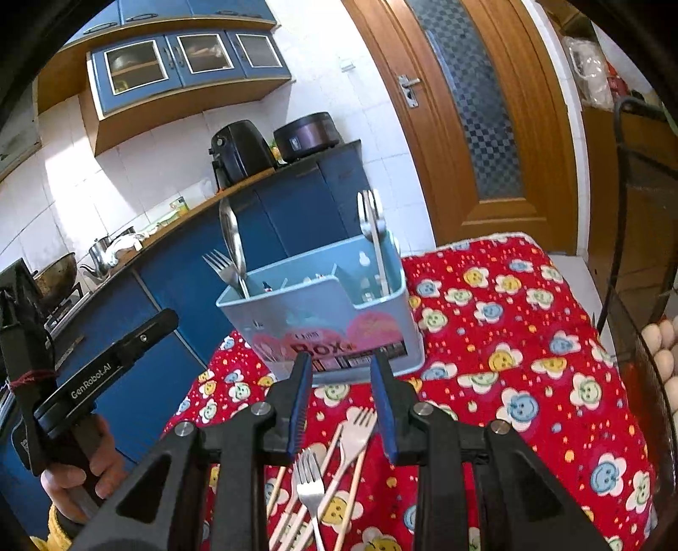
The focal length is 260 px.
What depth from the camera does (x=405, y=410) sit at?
8.1 centimetres

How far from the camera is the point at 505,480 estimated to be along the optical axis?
0.04m

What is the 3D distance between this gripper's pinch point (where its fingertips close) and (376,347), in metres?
0.12

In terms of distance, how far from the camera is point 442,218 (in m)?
1.29

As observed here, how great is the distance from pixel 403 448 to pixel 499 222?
1402 mm

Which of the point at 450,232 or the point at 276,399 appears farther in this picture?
the point at 450,232

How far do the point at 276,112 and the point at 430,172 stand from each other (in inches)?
40.34

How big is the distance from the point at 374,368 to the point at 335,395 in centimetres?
16.3

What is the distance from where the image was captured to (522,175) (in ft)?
3.05

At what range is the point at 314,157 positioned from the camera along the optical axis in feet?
3.20

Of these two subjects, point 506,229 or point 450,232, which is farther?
point 450,232

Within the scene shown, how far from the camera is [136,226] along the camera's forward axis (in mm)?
825

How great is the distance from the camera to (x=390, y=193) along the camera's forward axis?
138.1 centimetres

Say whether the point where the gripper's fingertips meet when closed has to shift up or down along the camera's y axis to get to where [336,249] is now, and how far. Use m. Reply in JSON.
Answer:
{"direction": "up", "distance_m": 0.082}

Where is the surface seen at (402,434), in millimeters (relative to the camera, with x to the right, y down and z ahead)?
(19, 43, 71)

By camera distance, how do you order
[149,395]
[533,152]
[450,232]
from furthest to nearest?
[450,232] → [533,152] → [149,395]

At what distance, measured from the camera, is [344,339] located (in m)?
0.24

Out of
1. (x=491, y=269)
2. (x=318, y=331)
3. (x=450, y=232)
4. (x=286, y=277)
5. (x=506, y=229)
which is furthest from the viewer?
(x=450, y=232)

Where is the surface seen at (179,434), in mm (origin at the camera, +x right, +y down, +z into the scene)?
(-51, 44, 62)

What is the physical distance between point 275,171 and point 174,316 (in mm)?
781

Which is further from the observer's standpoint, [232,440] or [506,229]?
[506,229]

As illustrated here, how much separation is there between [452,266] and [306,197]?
2.479 ft

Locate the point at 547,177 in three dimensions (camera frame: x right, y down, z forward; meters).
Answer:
(0.995, -0.561, 0.850)

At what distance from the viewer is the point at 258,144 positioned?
3.094ft

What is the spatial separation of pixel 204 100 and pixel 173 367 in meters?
1.18

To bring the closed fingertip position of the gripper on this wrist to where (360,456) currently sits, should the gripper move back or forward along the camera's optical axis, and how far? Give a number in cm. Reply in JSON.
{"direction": "forward", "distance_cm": 6.5}

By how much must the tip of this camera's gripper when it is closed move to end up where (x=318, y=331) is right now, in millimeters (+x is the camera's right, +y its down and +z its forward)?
(-21, -3, 106)
